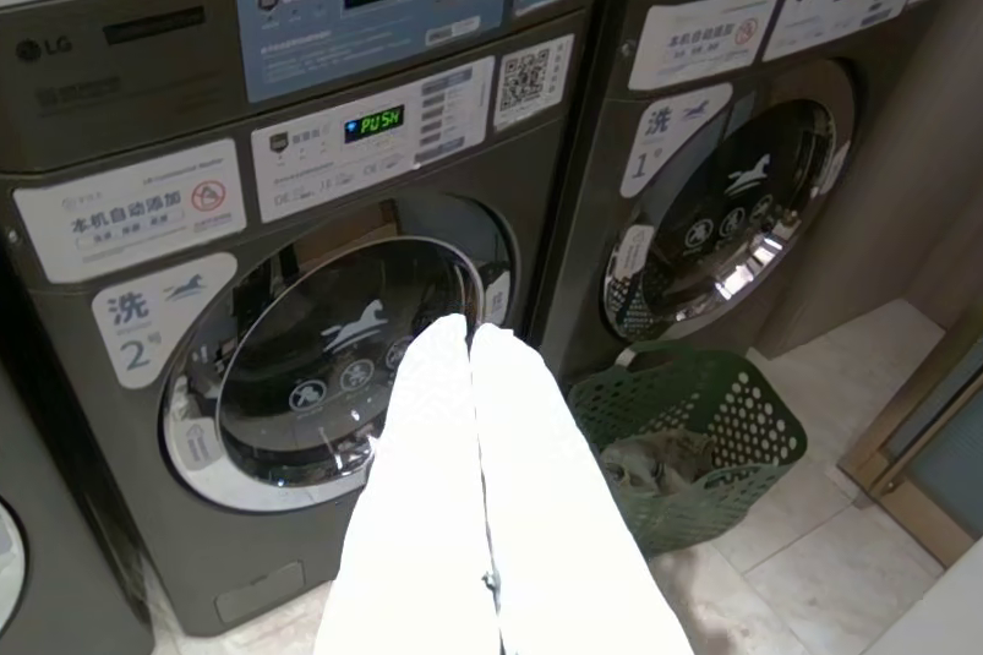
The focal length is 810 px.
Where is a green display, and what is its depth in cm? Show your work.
Location: (386, 120)
Opposite edges: (344, 133), (403, 115)
Span in the image = √((403 − 344)² + (133 − 115)²) = 62 px
Real span ≈ 6.5 cm
Distance from the camera = focal length × real span ÷ span in the image = 810 × 6.5 ÷ 62 = 84.9 cm
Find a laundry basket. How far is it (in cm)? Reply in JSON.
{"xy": [706, 396], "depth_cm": 159.0}
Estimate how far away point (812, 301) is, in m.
1.791
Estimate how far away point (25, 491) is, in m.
0.936
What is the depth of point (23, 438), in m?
0.893
